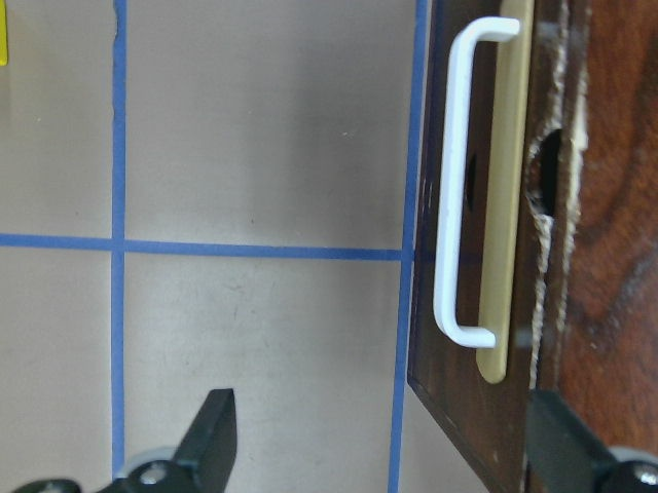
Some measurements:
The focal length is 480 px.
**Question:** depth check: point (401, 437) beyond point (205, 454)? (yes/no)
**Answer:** yes

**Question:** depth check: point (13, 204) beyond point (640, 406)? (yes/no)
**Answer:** yes

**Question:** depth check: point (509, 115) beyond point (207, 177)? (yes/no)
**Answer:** no

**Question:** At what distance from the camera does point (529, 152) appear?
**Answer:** approximately 23.1 cm

